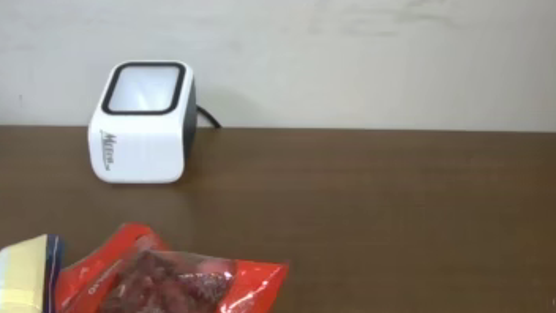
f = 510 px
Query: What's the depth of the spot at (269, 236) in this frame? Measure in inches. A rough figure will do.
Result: 17 inches.
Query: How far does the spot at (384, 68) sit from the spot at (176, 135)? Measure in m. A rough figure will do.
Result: Looks like 0.25 meters.
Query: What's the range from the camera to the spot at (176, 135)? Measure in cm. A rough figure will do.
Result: 49 centimeters or so.
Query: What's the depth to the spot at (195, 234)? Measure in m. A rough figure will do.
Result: It's roughly 0.43 meters from the lens.
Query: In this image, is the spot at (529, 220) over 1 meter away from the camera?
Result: No
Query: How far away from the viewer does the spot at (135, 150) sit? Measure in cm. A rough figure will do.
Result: Depth: 49 centimeters.
